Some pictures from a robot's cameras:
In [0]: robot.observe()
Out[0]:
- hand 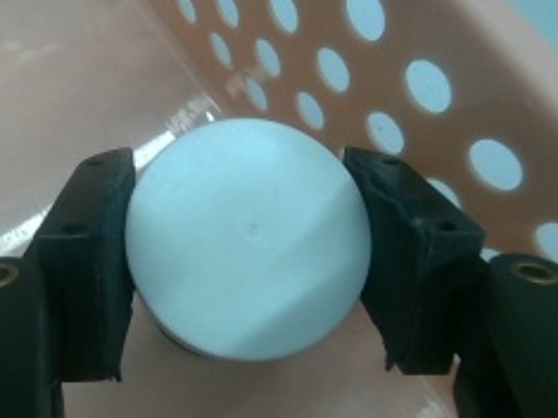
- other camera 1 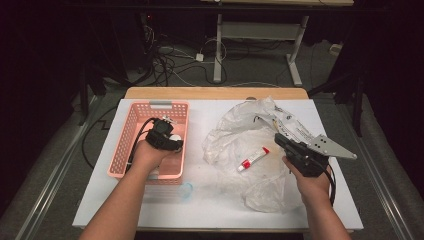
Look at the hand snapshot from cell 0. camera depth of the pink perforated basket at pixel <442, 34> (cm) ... 7.4
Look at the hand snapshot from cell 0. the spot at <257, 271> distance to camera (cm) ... 8.3
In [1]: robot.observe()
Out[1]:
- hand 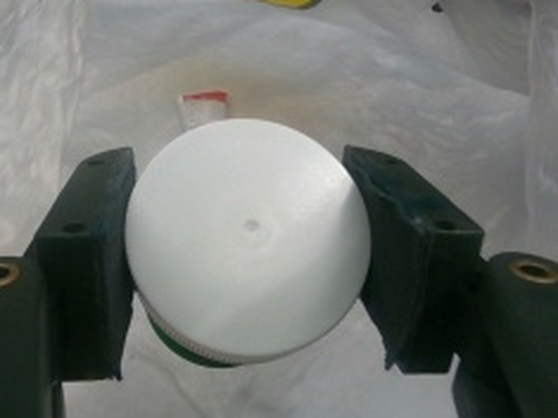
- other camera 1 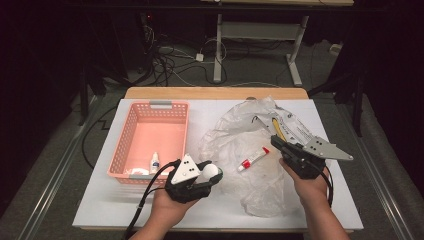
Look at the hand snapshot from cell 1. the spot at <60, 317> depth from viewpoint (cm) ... 7.6
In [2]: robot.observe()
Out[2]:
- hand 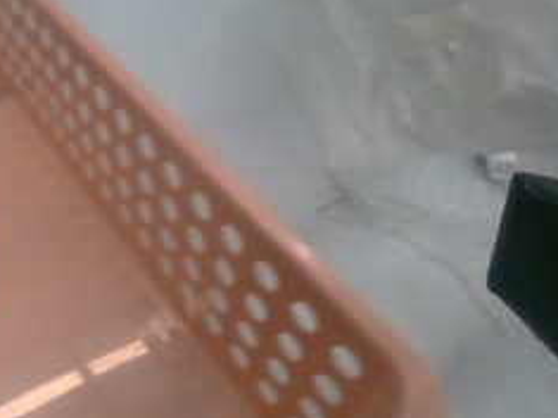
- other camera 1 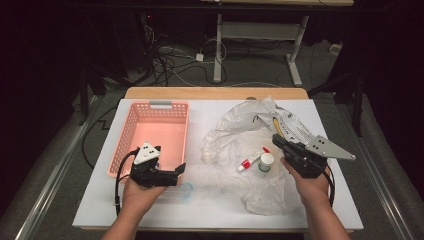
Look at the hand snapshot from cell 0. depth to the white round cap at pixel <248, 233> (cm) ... 8.5
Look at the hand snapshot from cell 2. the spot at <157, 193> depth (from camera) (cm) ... 17.0
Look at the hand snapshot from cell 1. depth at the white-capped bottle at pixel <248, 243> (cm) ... 8.8
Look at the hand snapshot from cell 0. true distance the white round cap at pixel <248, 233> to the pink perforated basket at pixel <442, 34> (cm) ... 4.0
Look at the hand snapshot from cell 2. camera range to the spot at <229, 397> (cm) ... 18.2
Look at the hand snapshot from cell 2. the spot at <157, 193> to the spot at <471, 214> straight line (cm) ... 16.4
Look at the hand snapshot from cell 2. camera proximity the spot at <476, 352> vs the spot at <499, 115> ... spot at <476, 352>
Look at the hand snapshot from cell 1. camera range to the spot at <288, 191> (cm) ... 9.2
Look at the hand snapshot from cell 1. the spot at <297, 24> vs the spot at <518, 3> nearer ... spot at <518, 3>
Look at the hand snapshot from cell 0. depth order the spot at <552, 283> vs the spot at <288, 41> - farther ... spot at <288, 41>
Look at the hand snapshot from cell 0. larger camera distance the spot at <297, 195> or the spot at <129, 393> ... spot at <129, 393>
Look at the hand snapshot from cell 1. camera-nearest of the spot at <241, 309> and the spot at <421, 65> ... spot at <241, 309>
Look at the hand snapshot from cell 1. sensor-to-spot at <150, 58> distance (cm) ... 36.8
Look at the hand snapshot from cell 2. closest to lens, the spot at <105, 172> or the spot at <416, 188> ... spot at <105, 172>
